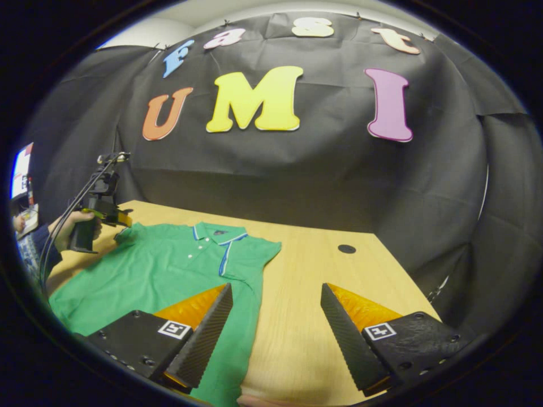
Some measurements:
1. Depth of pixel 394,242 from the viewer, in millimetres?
509
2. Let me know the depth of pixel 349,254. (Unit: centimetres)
43.2
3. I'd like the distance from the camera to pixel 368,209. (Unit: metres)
0.528
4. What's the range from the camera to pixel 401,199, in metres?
0.471
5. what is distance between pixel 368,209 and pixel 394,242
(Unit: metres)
0.175
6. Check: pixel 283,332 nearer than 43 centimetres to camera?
Yes
